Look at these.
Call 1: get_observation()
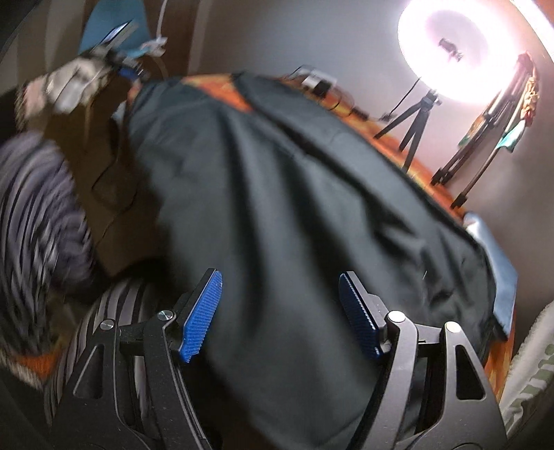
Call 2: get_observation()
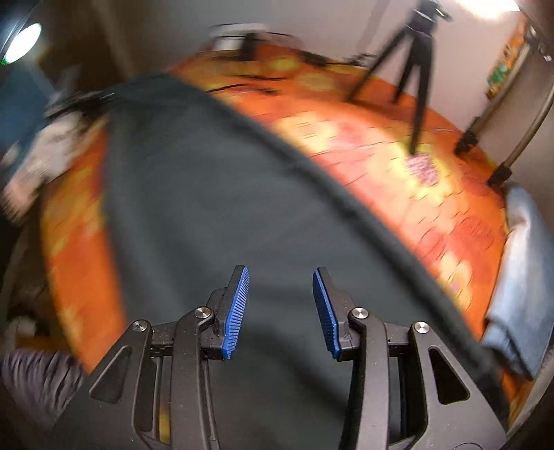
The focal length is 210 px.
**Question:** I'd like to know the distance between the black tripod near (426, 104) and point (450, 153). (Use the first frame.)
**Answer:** 19.7 cm

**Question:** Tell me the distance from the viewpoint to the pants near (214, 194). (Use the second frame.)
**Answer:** 21.9 cm

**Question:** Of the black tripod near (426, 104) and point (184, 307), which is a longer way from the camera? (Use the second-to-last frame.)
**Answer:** The black tripod near (426, 104)

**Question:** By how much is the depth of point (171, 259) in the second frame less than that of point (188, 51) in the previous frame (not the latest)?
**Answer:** 96.8 cm

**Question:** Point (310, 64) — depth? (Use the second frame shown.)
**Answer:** 35.2 cm

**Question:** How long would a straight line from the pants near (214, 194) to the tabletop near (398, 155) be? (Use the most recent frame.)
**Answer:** 24.9 cm

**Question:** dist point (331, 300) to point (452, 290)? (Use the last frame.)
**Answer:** 21.6 cm

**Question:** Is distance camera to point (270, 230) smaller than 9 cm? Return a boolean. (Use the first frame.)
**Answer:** False

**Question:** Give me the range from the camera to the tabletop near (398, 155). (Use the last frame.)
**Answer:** 25.5 cm

